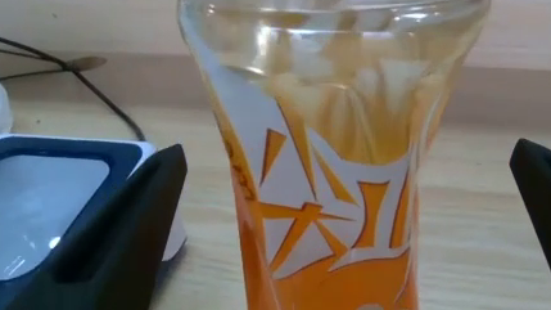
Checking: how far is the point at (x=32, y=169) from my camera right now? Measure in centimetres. The depth is 21.0cm.
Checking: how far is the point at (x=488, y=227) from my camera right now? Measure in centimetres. The depth is 23.9cm.
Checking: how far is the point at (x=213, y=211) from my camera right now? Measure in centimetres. The depth is 27.4cm.
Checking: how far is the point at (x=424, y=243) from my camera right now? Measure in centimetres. The depth is 23.3cm.
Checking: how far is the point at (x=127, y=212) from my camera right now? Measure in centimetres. The depth is 9.6cm.
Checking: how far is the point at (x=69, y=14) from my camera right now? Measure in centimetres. The depth is 55.2cm.
